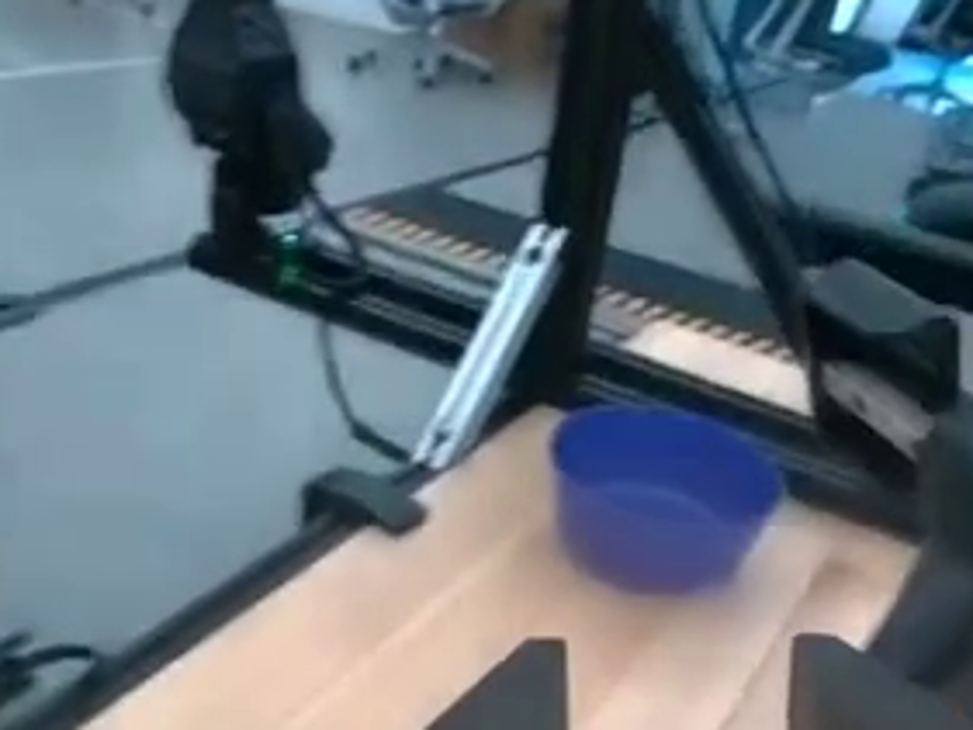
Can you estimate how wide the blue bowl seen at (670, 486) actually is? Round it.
11 centimeters
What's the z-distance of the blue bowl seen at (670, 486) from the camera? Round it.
60 centimeters
